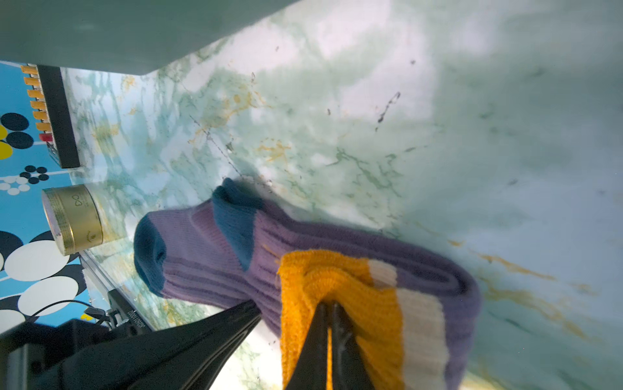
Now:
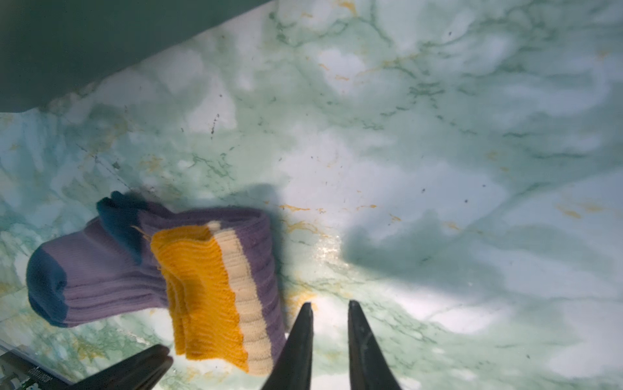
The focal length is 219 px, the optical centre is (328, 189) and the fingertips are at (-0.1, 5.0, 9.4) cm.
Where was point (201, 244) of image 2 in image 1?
[364, 289]
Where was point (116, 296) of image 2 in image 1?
[212, 289]
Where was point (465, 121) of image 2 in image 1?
out of view
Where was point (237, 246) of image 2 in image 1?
[440, 330]
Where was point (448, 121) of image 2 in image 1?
out of view
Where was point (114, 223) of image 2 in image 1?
[227, 220]
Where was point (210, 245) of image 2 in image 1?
[378, 298]
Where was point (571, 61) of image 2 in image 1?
out of view
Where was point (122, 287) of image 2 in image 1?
[220, 283]
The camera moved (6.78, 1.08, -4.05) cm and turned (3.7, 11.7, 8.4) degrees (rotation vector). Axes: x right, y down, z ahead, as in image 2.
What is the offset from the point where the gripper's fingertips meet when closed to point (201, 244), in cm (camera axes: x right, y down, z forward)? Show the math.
Same point in image 1: (364, 289)
Lens distortion: small
Without the rotation = (364, 289) rotated by (-3.7, -11.7, -8.4) degrees = (335, 301)
Parallax in x = 335 - 201 = 134 px
Pixels from centre = 335 - 328 = 7 px
Depth = (focal length * move right - pixels from centre * move ahead) / parallax = (219 * 6.78 - 7 * (-4.05)) / 134 = (1484.82 - (-28.35)) / 134 = 1513.17 / 134 = 11.3 cm
Right of the camera = (x - centre x) * depth / focal length = (201 - 328) * 11.3 / 219 = -6.6 cm
Down from the camera = (y - centre y) * depth / focal length = (244 - 189) * 11.3 / 219 = 2.8 cm
From the fingertips = (right, down, depth) - fingertips = (-6.6, 2.8, 11.3) - (-0.1, 5.0, 9.4) = (-6.5, -2.2, 1.9) cm
Between the fingers? no
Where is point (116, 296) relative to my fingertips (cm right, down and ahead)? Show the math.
Same point in image 1: (212, 289)
Lens distortion: small
Without the rotation = (212, 289) rotated by (-3.7, -11.7, -8.4) degrees = (162, 345)
Parallax in y = 345 - 296 = 49 px
Pixels from centre = 345 - 189 = 156 px
Depth = (focal length * move down - pixels from centre * move ahead) / parallax = (219 * 1.08 - 156 * (-4.05)) / 49 = (236.52 - (-631.8)) / 49 = 868.32 / 49 = 17.7 cm
Right of the camera ≈ -17.3 cm
Down from the camera ≈ 8.1 cm
From the fingertips = (right, down, depth) - fingertips = (-17.3, 8.1, 17.7) - (-0.1, 5.0, 9.4) = (-17.2, 3.1, 8.3) cm
Between the fingers? no
